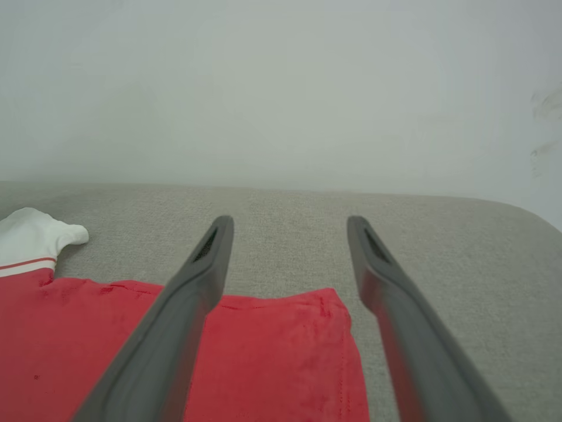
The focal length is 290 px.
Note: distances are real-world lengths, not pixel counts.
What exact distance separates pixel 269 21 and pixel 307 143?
0.663ft

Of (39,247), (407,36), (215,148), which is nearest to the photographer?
(39,247)

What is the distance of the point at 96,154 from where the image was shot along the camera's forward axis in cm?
60.2

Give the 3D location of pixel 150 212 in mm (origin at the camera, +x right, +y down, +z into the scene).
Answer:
(-163, 2, 360)

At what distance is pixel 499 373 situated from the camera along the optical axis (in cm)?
19.1

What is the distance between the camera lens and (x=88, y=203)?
15.25 inches

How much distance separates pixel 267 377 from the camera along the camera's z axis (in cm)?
18.6

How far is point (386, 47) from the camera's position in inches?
17.14

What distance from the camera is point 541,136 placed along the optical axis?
1.552 feet

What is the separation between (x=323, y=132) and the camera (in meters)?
0.519

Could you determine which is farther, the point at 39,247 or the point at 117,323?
the point at 39,247

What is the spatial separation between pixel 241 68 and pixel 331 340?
440mm

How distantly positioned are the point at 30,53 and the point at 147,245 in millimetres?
494

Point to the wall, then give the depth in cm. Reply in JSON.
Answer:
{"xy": [287, 88], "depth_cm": 48.5}

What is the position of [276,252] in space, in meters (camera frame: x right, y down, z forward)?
(-0.005, 0.041, 0.290)

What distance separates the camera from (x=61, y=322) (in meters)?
0.223

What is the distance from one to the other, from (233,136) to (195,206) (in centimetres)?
21.8

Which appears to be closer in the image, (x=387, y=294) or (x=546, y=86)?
(x=387, y=294)
